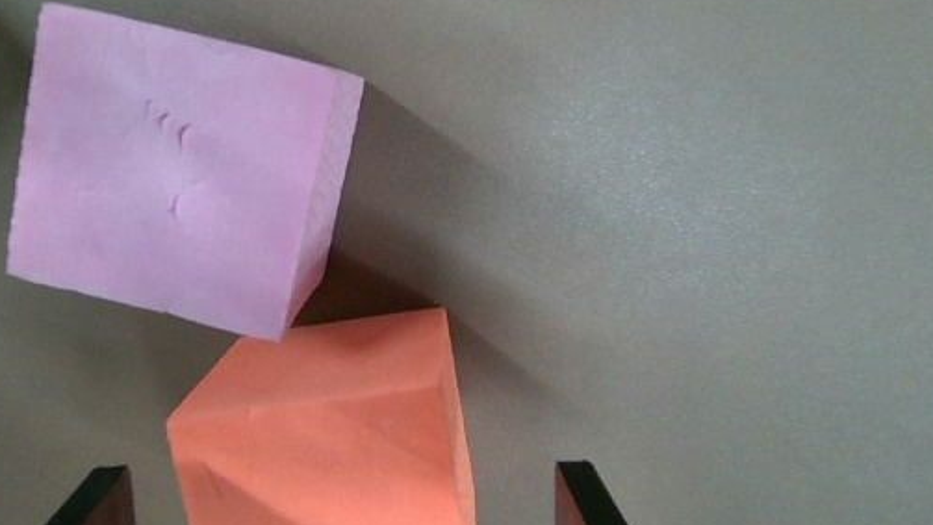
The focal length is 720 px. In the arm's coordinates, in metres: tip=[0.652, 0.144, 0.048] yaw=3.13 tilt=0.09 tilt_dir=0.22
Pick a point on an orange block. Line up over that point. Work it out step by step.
Orange block: pixel (321, 446)
Where the gripper would land: (346, 473)
Gap right in the image ~ -0.004 m
Gap up in the image ~ 0.009 m
Image right, in the arm's axes = (cos(yaw), sin(yaw)) = (cos(3.13), sin(3.13)) = (-1.000, 0.012)
Image up, in the arm's axes = (-sin(yaw), cos(yaw)) = (-0.012, -1.000)
Move = gap right * image right + gap up * image up = -0.004 * (-1.000, 0.012) + 0.009 * (-0.012, -1.000) = (0.004, -0.009) m
New position = tip + move = (0.652, 0.144) + (0.004, -0.009) = (0.656, 0.135) m
Length of the move = sqrt(0.004**2 + (-0.009)**2) = 0.010 m
Lined up already (within 0.02 m)? 0.010 < 0.02, so yes
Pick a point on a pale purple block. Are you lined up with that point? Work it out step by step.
Pale purple block: pixel (186, 158)
Where the gripper would land: (346, 473)
Gap right in the image ~ -0.030 m
Gap up in the image ~ 0.073 m
Image right, in the arm's axes = (cos(yaw), sin(yaw)) = (cos(3.13), sin(3.13)) = (-1.000, 0.012)
Image up, in the arm's axes = (-sin(yaw), cos(yaw)) = (-0.012, -1.000)
Move = gap right * image right + gap up * image up = -0.030 * (-1.000, 0.012) + 0.073 * (-0.012, -1.000) = (0.029, -0.073) m
New position = tip + move = (0.652, 0.144) + (0.029, -0.073) = (0.681, 0.071) m
Length of the move = sqrt(0.029**2 + (-0.073)**2) = 0.079 m
Lined up (within 0.02 m)? 0.079 >= 0.02, so no
